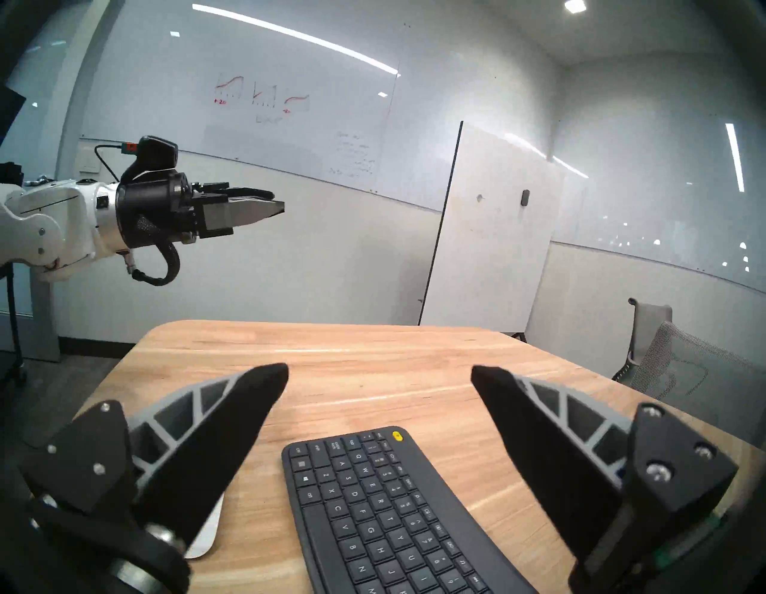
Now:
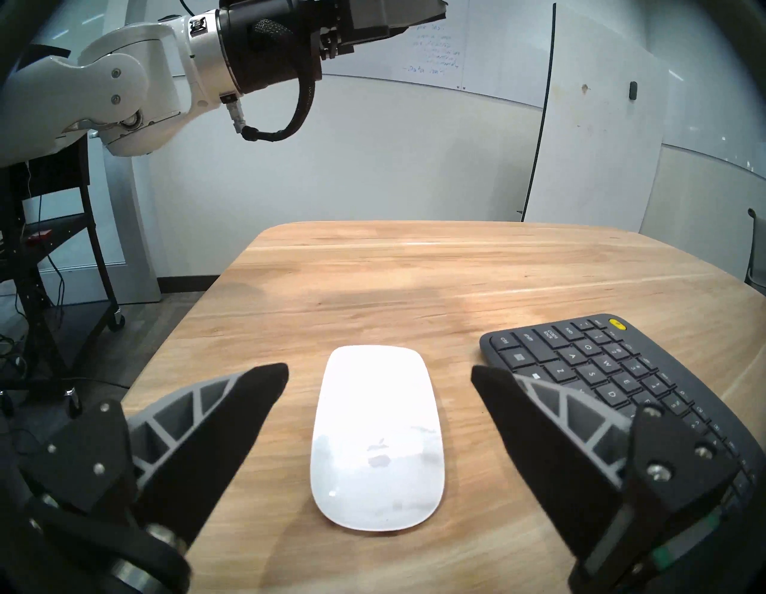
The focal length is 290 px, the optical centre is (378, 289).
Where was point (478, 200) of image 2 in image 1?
[385, 288]
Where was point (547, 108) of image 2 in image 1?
[445, 215]
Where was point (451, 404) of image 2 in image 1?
[244, 495]
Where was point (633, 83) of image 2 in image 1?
[526, 191]
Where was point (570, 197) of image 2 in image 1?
[464, 290]
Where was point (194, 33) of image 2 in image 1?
[99, 207]
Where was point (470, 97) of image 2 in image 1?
[380, 200]
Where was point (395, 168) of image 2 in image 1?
[309, 255]
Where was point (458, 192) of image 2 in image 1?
[367, 281]
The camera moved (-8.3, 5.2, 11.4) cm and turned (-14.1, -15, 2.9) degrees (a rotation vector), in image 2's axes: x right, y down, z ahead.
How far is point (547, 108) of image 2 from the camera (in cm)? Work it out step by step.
Match in image 1: (445, 215)
Lens distortion: too large to triangulate
Estimated depth: about 149.1 cm
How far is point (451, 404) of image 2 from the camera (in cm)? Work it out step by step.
Match in image 1: (244, 495)
Lens distortion: too large to triangulate
Estimated depth: about 16.3 cm
